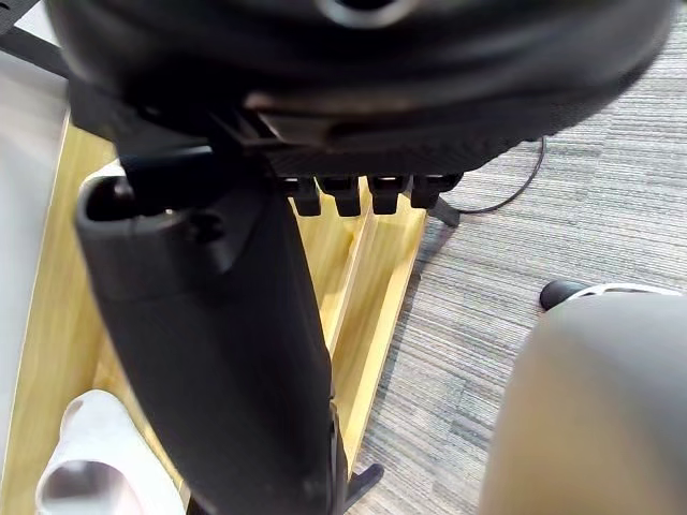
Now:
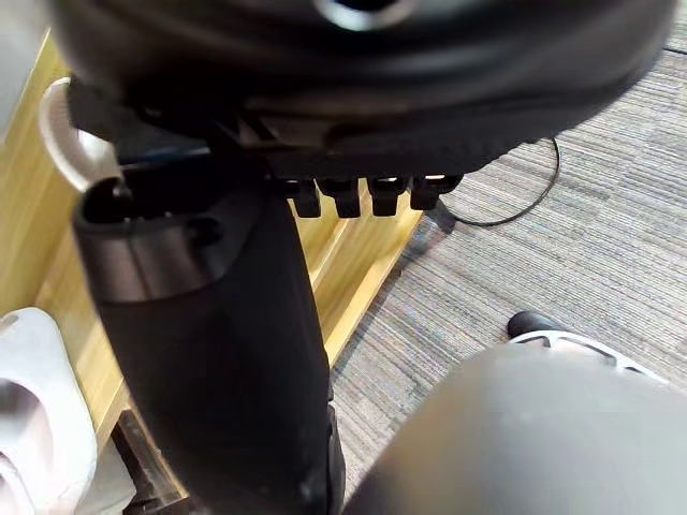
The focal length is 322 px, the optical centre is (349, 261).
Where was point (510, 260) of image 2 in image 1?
[523, 236]
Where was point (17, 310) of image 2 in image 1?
[80, 396]
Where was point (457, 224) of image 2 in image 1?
[462, 217]
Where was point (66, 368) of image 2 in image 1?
[136, 437]
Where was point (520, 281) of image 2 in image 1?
[539, 254]
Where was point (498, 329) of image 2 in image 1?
[531, 306]
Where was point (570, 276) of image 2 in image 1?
[587, 236]
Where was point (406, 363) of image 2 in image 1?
[449, 362]
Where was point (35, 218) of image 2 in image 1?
[80, 306]
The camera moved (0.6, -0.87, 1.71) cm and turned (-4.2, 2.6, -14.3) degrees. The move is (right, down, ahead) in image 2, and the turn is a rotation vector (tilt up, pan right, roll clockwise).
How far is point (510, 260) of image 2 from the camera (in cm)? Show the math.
Same point in image 1: (523, 236)
Lens distortion: small
With the camera's turn undone = (523, 236) rotated by (4.2, -2.6, 14.3) degrees = (509, 254)
Parallax in y = 254 - 260 = -6 px, too small to triangulate
Estimated depth: about 54.0 cm
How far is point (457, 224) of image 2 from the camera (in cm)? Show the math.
Same point in image 1: (462, 217)
Lens distortion: small
With the camera's turn undone = (462, 217) rotated by (4.2, -2.6, 14.3) degrees = (457, 221)
Parallax in y = 221 - 224 = -3 px, too small to triangulate
Estimated depth: about 59.1 cm
